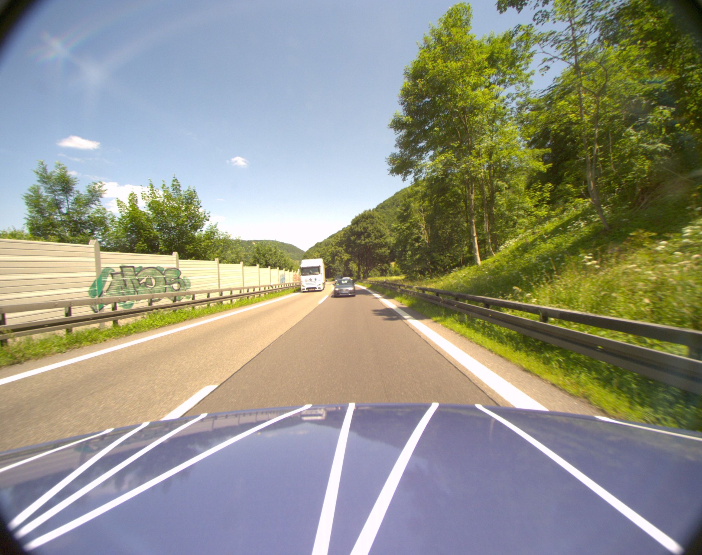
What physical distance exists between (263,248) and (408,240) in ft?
75.1

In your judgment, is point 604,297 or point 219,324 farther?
point 219,324

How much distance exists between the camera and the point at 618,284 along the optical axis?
4.62m

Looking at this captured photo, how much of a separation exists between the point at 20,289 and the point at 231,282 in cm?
1179

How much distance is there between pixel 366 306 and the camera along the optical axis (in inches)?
529

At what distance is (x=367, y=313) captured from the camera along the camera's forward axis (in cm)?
1081

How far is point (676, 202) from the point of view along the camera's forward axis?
24.7 ft

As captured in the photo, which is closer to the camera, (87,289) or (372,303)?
(87,289)

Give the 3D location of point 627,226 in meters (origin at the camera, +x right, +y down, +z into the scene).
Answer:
(7.89, -1.54, 7.08)

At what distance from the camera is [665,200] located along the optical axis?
25.9ft

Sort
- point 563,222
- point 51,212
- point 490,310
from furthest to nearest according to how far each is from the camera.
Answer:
point 563,222, point 51,212, point 490,310

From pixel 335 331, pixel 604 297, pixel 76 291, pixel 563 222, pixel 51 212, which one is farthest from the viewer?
pixel 563 222

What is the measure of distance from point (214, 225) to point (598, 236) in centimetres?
2047

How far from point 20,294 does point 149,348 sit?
3.93m

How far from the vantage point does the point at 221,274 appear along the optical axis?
17041mm

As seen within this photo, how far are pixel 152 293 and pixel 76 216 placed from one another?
461cm

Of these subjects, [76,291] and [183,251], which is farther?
[183,251]

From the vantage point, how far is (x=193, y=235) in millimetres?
16843

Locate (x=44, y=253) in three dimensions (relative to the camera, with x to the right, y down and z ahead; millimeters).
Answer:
(-9017, -780, 7212)

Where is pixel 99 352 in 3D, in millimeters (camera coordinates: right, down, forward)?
(-6424, 1827, 6260)

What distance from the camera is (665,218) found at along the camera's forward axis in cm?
690

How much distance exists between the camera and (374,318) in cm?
959

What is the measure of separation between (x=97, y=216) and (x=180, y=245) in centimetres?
383
